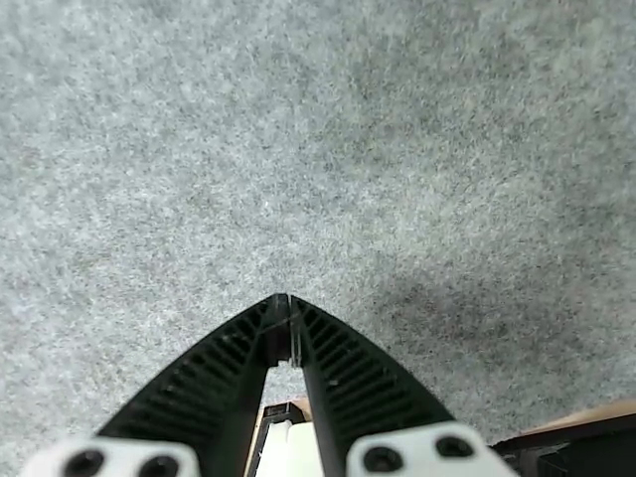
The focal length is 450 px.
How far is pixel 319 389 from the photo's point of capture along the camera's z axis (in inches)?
3.62

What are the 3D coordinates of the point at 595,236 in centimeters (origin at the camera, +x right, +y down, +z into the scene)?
(11.5, 0.1, 18.0)

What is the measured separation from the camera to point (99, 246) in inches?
7.42

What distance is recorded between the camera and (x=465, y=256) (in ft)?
0.605

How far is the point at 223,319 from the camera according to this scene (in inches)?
7.83

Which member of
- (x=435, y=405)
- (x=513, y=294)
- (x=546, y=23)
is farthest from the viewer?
(x=513, y=294)

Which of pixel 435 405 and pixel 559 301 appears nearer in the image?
pixel 435 405

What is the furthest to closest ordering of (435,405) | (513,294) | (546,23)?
(513,294) → (546,23) → (435,405)

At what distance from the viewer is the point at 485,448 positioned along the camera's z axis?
0.074 m

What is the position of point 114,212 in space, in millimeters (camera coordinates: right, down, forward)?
(-77, -8, 183)

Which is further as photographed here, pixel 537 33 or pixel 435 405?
pixel 537 33

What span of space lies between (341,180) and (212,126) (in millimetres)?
53

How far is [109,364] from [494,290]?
17.5 cm

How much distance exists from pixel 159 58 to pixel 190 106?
0.062ft

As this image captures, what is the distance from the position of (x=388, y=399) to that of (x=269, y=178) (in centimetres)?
10.7

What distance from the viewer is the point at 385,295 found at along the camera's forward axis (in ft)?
0.631

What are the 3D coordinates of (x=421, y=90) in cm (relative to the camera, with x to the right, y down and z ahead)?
(4.1, -5.1, 16.2)

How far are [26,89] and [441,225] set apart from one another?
0.165 metres

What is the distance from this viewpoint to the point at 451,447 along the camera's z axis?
76 mm

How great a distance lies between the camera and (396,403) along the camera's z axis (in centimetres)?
8.7

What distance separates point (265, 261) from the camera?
0.188 metres

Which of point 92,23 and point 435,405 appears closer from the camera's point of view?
point 435,405

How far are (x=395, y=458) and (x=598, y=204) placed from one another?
0.494ft
